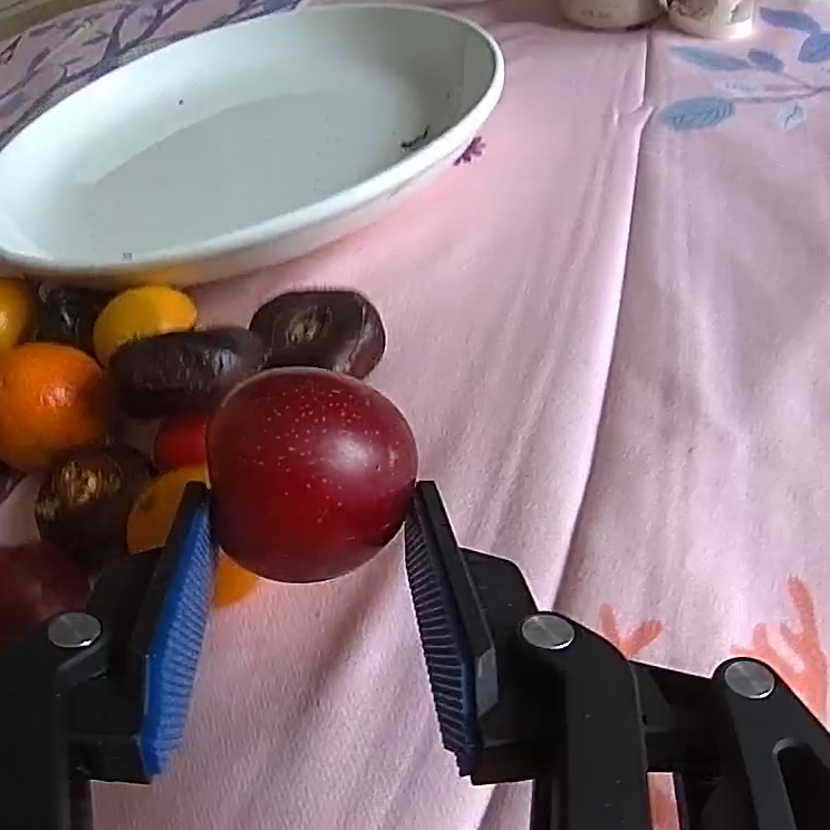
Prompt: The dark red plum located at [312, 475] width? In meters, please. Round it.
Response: 0.04 meters

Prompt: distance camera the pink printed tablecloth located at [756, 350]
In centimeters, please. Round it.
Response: 17 centimeters

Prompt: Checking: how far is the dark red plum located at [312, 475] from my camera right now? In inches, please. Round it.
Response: 4 inches

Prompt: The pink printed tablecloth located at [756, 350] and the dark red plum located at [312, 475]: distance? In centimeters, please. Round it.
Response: 15 centimeters

